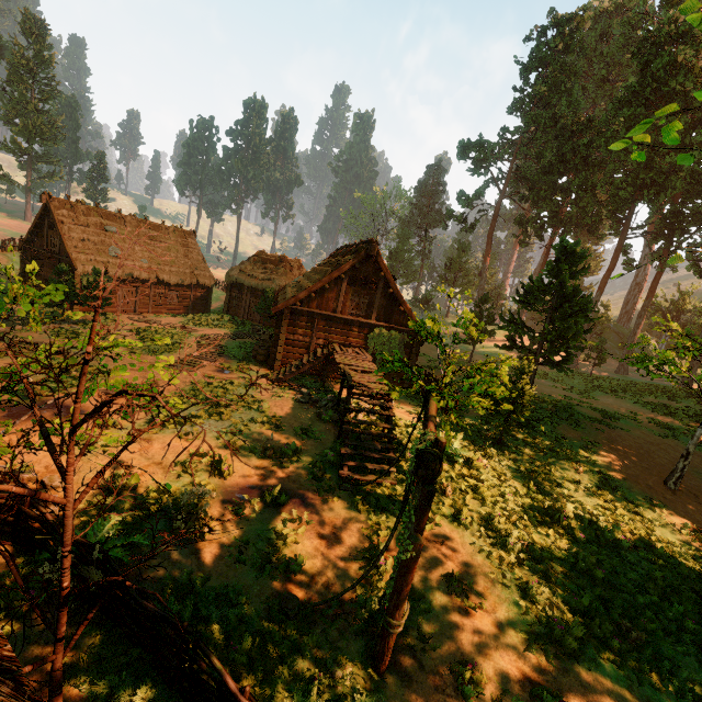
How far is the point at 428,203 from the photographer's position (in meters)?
60.6

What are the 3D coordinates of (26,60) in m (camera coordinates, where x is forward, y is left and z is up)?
(55.91, 51.63, 46.21)

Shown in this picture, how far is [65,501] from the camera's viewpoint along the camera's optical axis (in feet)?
10.5

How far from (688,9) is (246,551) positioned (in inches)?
391

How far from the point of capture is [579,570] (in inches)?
329

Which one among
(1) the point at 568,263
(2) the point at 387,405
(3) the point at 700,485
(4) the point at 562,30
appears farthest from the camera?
(4) the point at 562,30

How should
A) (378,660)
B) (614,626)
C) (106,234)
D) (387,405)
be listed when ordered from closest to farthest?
1. (378,660)
2. (614,626)
3. (387,405)
4. (106,234)

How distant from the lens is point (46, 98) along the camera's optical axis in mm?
59062

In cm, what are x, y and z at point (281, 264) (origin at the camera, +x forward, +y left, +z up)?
(3200, 635, 785)

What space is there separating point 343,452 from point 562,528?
6.49m

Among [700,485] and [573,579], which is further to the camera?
[700,485]

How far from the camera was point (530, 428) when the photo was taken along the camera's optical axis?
13.4 meters

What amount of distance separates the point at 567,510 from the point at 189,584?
1048cm

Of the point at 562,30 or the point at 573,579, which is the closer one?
the point at 573,579

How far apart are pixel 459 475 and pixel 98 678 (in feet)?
30.7

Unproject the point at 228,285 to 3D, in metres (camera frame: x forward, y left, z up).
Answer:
(32.84, 11.44, 6.11)

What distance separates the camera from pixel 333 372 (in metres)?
20.4

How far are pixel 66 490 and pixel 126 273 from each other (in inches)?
1189

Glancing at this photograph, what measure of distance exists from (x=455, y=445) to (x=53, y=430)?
10.6m

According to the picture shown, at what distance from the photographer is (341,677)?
17.7ft

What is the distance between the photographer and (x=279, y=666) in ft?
17.4

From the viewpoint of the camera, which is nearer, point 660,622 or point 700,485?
point 660,622

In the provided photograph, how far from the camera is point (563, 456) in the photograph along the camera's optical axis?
1405cm
